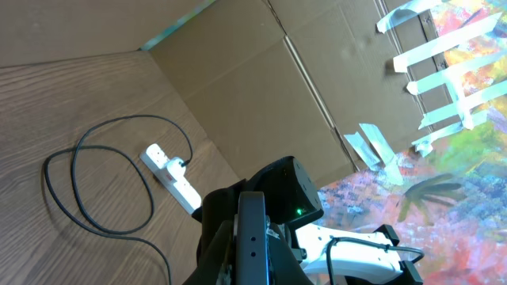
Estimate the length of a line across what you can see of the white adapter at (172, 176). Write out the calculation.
Physical span ≈ 6.9 cm
Endpoints: (164, 185), (185, 166)
Apparent span = √((185 - 164)² + (185 - 166)²) = 28 px
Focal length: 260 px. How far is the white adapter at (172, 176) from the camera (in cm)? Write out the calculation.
Depth = focal length × physical span / apparent span = 260 × 6.9 / 28 = 64.1 cm
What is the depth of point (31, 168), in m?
0.391
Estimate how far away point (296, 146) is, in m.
1.009
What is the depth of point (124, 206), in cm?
51.0
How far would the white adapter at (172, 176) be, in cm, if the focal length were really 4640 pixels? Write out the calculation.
Depth = focal length × physical span / apparent span = 4640 × 6.9 / 28 = 1143.4 cm
